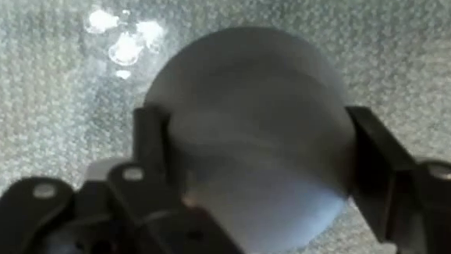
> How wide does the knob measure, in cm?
5.0
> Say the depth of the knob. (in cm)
15.1
